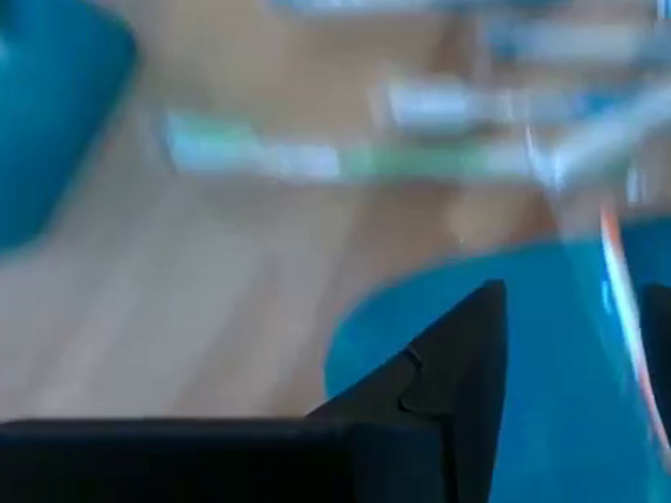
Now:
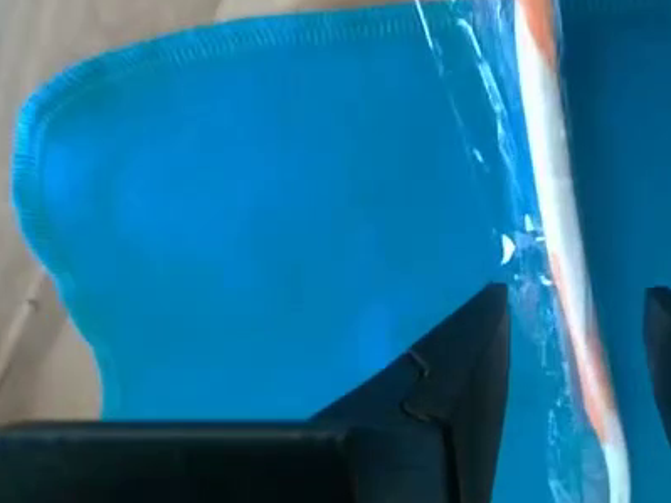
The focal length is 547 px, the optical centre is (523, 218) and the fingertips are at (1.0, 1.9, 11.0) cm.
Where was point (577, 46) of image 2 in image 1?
[632, 251]
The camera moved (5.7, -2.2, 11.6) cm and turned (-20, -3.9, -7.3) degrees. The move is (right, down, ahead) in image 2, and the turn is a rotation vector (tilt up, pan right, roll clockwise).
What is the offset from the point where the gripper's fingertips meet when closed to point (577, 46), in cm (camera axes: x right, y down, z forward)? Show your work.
In image 1: (632, 251)
Lens distortion: small
Corrected for the turn = (632, 251) rotated by (20, 3.9, 7.3) degrees = (684, 72)
Parallax in x = 684 - 577 = 107 px
Pixels from centre = 684 - 523 = 161 px
Depth = (focal length * move right - pixels from centre * move ahead) / parallax = (547 * 5.7 - 161 * 11.6) / 107 = (3117.9 - 1867.6) / 107 = 1250.3 / 107 = 11.7 cm
Right of the camera = (x - centre x) * depth / focal length = (577 - 523) * 11.7 / 547 = 1.2 cm
Down from the camera = (y - centre y) * depth / focal length = (46 - 218) * 11.7 / 547 = -3.7 cm
From the fingertips = (right, down, depth) - fingertips = (1.2, -3.7, 11.7) - (1.0, 1.9, 11.0) = (0.2, -5.6, 0.7) cm
Is that point where the fingertips would close? no
